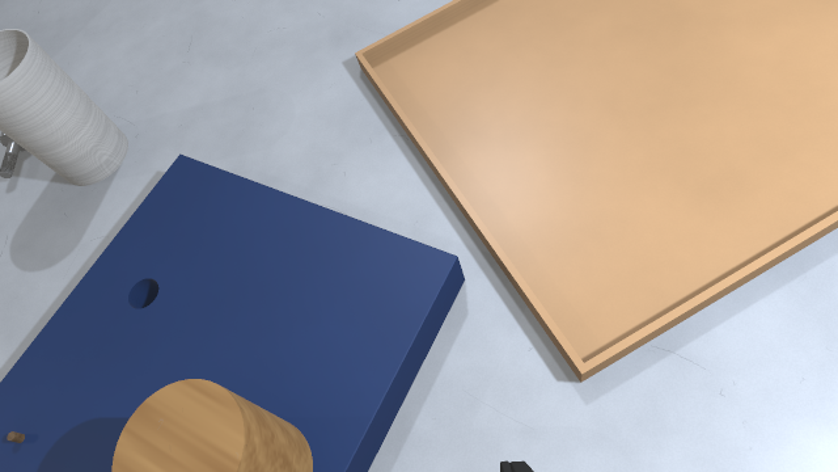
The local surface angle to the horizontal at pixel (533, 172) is 0 degrees.
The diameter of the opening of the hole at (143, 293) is 1.8 cm.
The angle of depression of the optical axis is 58 degrees.
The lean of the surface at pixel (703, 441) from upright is 90 degrees.
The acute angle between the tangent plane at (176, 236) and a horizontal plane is 0 degrees.
